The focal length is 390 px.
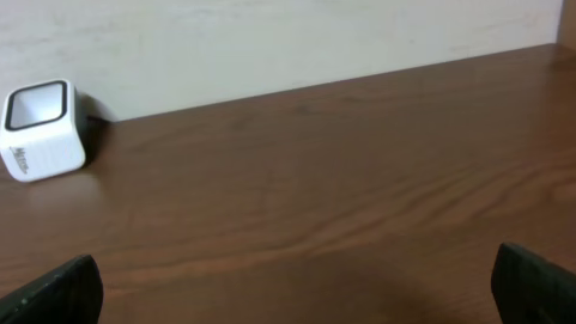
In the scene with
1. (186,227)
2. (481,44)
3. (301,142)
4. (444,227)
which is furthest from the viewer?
(481,44)

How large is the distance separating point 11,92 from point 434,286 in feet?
1.76

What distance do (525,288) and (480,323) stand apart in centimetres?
20.1

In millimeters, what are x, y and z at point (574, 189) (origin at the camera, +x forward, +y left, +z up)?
(345, -256, -25)

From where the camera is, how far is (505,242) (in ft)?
1.01

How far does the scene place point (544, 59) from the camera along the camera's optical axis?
1.891 feet

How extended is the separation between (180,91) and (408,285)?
1.389ft

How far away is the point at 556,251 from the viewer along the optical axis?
0.962ft

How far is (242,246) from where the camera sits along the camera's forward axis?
34.1cm

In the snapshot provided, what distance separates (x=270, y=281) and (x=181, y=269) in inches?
3.07

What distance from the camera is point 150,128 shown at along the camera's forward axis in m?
0.55

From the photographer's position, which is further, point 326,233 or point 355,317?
point 326,233

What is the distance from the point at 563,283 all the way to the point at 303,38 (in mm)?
519

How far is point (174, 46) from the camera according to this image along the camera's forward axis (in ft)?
1.75

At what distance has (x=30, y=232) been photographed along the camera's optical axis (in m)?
0.39

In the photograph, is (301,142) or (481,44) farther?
(481,44)

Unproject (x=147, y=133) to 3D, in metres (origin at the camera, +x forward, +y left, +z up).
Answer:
(0.543, 0.196, 0.041)

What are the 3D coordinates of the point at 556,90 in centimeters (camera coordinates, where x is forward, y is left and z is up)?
(49.4, -34.7, 9.3)

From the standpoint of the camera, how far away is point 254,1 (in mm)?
518

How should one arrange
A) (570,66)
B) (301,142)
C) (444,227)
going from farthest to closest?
(570,66)
(301,142)
(444,227)

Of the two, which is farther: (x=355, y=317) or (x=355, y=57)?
(x=355, y=57)

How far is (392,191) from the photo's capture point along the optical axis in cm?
37.4

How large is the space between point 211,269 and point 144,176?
0.18 m
